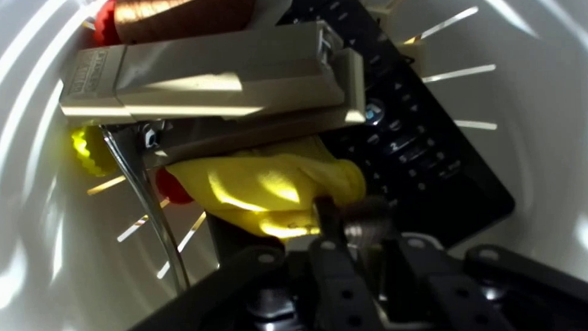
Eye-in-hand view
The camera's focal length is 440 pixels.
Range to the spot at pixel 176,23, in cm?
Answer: Close to 20.5 cm.
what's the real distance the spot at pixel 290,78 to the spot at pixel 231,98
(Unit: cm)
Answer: 2.7 cm
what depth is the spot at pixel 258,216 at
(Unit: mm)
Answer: That's 185 mm.
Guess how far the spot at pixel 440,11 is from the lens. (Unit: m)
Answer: Its depth is about 0.239 m.
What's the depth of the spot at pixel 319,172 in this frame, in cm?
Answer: 17.5 cm.
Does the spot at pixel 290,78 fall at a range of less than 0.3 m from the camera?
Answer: yes
